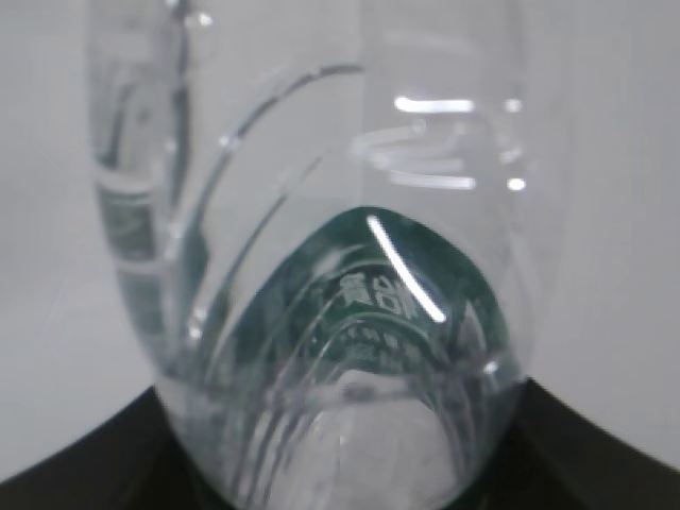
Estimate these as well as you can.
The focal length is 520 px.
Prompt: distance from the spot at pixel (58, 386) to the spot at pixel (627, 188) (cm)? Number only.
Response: 35.7

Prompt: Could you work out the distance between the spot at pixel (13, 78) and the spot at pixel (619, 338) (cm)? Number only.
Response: 36.4

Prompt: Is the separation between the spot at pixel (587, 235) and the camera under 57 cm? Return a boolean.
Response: true

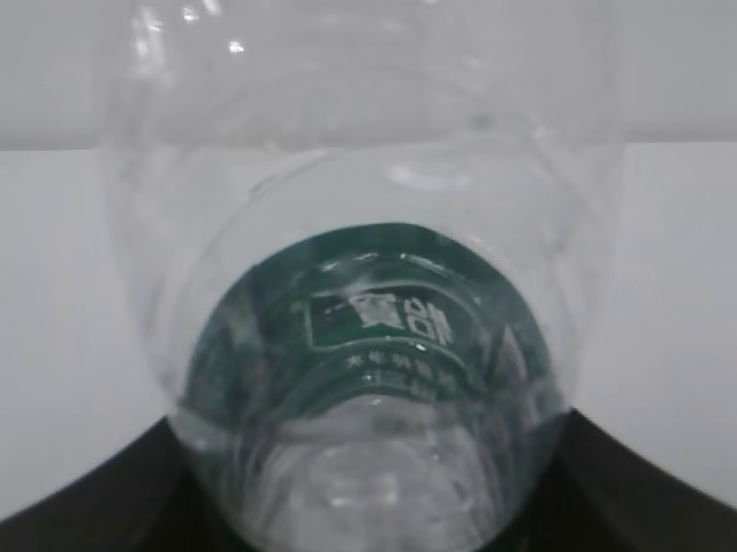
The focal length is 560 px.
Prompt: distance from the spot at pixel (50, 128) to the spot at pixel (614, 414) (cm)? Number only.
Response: 41.5

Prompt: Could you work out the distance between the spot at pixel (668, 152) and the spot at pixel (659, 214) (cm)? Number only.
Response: 6.7

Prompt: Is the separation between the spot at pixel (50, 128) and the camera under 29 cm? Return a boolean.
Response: false

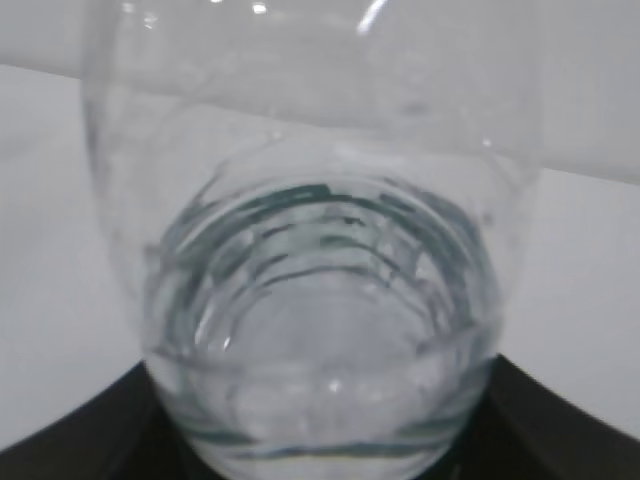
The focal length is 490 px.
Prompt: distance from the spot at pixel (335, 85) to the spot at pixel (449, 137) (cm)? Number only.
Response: 11.0

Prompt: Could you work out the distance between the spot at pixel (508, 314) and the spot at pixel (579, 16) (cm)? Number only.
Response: 23.4

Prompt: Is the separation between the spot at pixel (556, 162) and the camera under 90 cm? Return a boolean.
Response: true

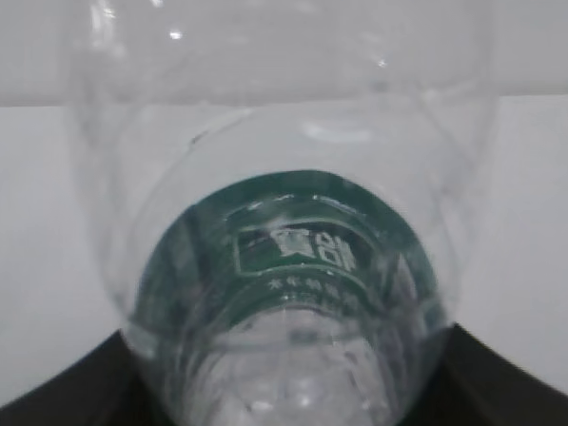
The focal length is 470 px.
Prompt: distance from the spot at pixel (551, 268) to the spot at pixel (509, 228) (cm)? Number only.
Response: 3.6

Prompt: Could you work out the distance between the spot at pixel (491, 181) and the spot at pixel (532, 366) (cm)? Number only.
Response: 14.6

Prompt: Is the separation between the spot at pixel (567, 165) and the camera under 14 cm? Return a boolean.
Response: false

